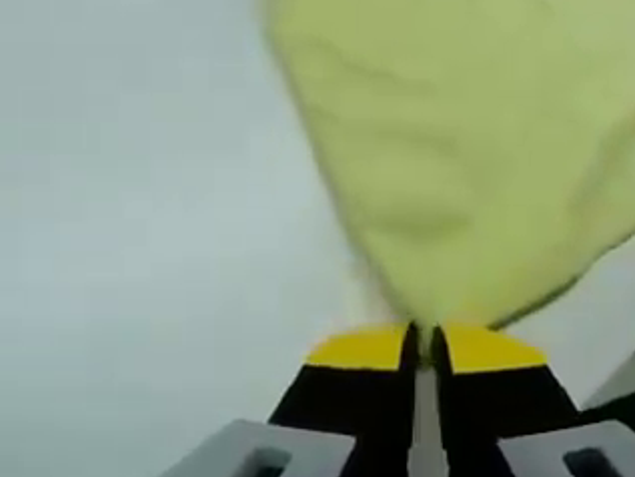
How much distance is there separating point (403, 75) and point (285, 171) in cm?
6.7

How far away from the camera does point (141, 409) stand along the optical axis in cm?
10.8

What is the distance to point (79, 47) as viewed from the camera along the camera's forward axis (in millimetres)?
143

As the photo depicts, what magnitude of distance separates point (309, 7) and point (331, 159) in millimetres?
77

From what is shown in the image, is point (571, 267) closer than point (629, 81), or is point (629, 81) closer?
point (571, 267)

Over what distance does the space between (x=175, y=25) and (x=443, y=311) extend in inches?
5.85

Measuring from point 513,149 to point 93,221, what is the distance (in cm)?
15.9

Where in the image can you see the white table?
(27, 115)

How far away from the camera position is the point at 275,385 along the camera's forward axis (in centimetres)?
11.7

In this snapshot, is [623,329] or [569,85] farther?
[569,85]

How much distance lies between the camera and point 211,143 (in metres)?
0.138

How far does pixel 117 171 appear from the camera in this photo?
130 mm

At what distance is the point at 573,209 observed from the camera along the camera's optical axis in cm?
15.0

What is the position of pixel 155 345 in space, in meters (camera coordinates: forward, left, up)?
(0.115, 0.048, -0.032)

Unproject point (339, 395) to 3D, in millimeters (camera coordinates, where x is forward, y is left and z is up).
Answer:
(86, -3, -33)

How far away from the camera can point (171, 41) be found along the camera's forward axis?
0.150 m

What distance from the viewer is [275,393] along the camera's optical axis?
0.116 meters

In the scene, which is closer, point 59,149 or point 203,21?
point 59,149
